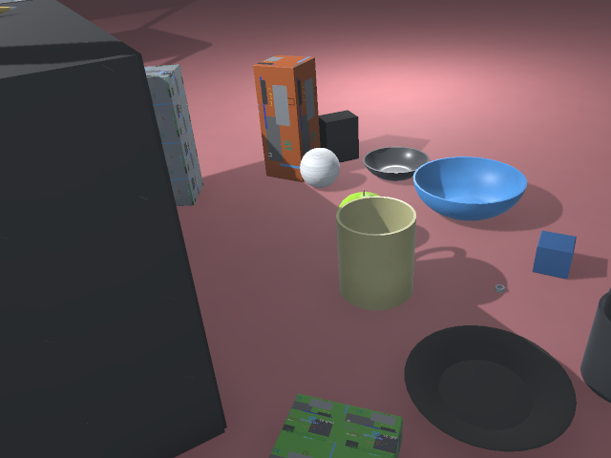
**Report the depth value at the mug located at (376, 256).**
Maybe 21.4 inches.

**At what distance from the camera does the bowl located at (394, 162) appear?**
It's roughly 35.9 inches from the lens.

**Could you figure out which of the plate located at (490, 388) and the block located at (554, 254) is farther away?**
I think the block.

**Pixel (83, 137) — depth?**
About 11.5 inches.

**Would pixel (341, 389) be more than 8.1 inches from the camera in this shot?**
yes

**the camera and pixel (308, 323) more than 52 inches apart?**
no

